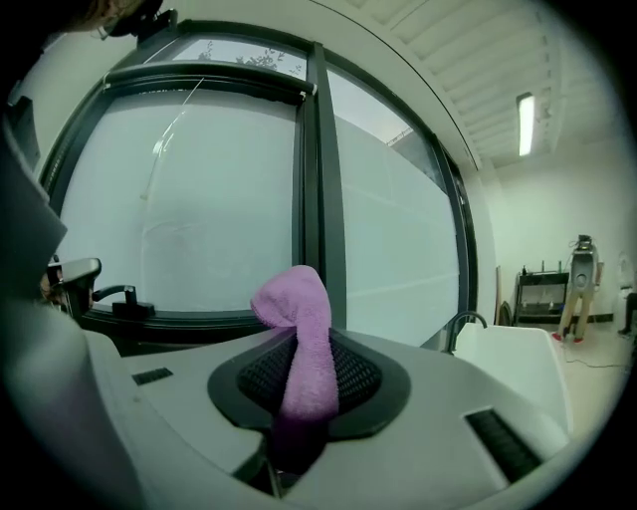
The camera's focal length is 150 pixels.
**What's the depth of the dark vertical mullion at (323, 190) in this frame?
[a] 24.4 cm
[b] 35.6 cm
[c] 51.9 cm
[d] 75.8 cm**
b

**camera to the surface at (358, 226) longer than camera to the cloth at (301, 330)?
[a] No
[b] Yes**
b

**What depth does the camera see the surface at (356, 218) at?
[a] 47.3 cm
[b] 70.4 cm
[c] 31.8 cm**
a

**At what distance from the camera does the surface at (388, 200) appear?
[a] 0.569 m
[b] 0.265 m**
a

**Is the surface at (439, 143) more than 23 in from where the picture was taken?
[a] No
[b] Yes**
b

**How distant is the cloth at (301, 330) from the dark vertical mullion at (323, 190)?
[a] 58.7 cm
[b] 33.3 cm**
b

